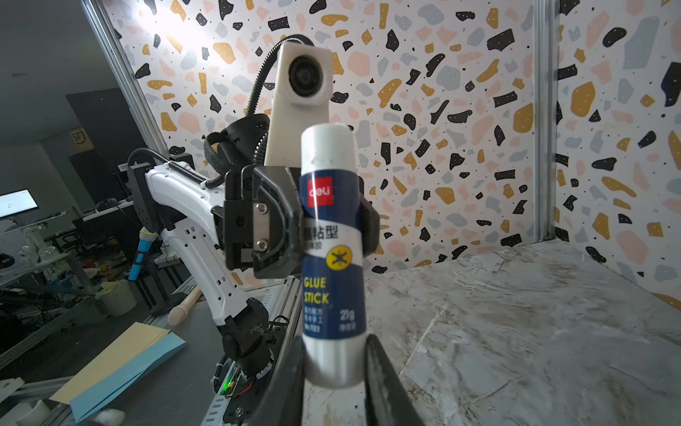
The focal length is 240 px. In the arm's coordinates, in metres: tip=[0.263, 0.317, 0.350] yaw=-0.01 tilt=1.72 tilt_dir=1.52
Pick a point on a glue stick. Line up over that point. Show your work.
Glue stick: at (333, 295)
Going straight down, the gripper lands at: (332, 347)
Gap right in the image ≈ 0.006 m
Gap up in the image ≈ -0.005 m (as if seen from straight overhead; perspective puts the point's pixel above the landing spot)
Image right, in the arm's axes = (cos(yaw), sin(yaw)) = (cos(-0.01), sin(-0.01)) = (1.000, -0.010)
Image up, in the arm's axes = (-sin(yaw), cos(yaw)) = (0.010, 1.000)
Move = gap right × image right + gap up × image up = 0.006 × (1.000, -0.010) + (-0.005) × (0.010, 1.000) = (0.006, -0.005) m
Goal = tip + move = (0.263, 0.317) + (0.006, -0.005) = (0.269, 0.312) m
Distance to move = √(0.006² + (-0.005)²) = 0.008 m
Lined up to begin with (within 0.02 m)? 0.008 < 0.02, so yes
